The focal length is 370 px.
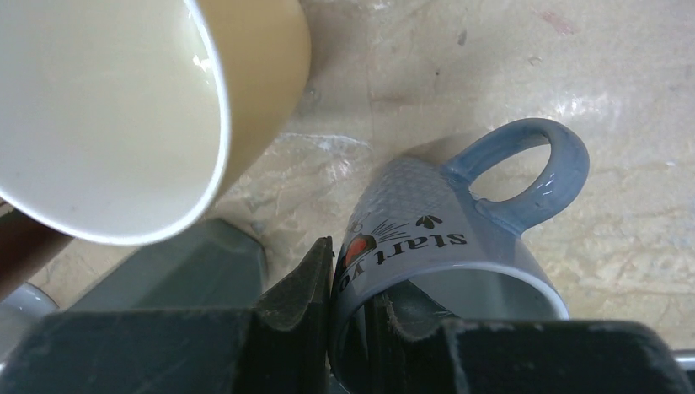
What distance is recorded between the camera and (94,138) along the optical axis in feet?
0.375

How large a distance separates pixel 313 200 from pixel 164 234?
0.368 ft

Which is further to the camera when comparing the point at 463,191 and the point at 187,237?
the point at 187,237

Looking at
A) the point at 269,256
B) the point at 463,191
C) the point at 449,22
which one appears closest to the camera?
the point at 463,191

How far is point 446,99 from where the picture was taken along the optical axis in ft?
0.534

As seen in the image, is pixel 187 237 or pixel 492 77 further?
pixel 187 237

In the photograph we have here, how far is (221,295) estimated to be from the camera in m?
0.172

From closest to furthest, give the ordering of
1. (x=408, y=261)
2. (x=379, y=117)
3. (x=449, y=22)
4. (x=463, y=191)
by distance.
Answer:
(x=408, y=261) < (x=463, y=191) < (x=449, y=22) < (x=379, y=117)

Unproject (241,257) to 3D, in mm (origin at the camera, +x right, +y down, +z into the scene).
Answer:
(-57, 32, 195)

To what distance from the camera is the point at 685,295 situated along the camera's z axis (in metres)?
0.184

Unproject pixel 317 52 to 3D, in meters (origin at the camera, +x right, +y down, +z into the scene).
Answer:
(-0.013, -0.064, 0.163)

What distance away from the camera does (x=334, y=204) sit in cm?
19.8

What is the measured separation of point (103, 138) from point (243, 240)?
0.104 meters

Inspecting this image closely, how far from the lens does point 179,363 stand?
0.031 metres

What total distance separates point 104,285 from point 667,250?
26.1 centimetres

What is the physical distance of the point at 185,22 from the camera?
6.45 inches

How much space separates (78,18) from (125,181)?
0.056 metres

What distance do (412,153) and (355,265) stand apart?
0.294 ft

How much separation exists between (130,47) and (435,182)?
12.4 cm

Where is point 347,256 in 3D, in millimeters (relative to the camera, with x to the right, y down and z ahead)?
(0, 18, 111)

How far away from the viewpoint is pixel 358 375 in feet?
0.347

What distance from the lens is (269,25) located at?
0.093 metres

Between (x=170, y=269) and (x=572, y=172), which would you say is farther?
(x=170, y=269)
